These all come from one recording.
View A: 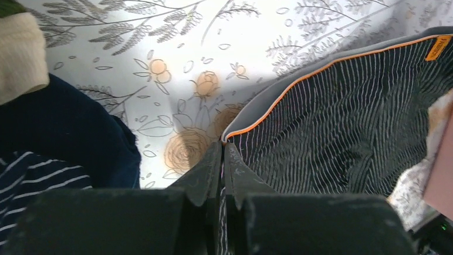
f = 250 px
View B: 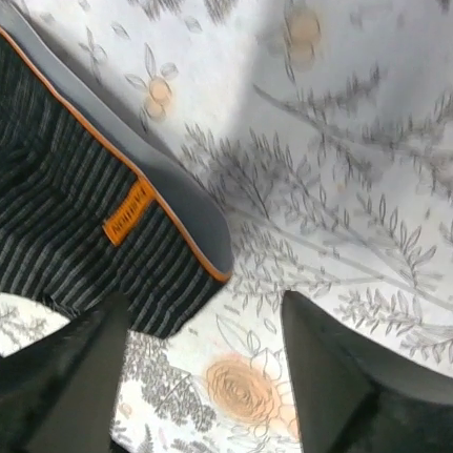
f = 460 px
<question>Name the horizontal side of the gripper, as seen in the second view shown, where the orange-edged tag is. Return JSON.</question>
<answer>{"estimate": "left"}</answer>
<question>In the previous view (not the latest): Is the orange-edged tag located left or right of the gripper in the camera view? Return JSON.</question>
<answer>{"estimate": "right"}</answer>
